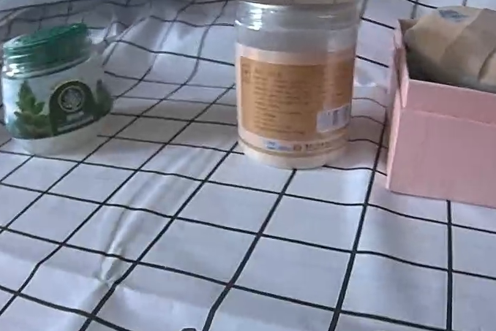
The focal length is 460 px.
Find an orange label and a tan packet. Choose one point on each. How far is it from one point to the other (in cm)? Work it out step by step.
Orange label: pixel (297, 87), depth ≈ 24.3 cm
Tan packet: pixel (466, 44), depth ≈ 25.0 cm
Gap across the image ≈ 11.1 cm
Depth gap = 25.0 - 24.3 = 0.7 cm
Total distance = sqrt(gap across the image^2 + depth gap^2) = sqrt(11.1^2 + 0.7^2) = 11.1 cm
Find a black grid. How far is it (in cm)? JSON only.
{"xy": [111, 222], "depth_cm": 23.2}
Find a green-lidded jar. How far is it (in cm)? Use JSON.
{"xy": [56, 93], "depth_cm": 26.3}
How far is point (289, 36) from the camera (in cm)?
22.8
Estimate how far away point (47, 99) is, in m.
0.261
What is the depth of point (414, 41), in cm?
27.2
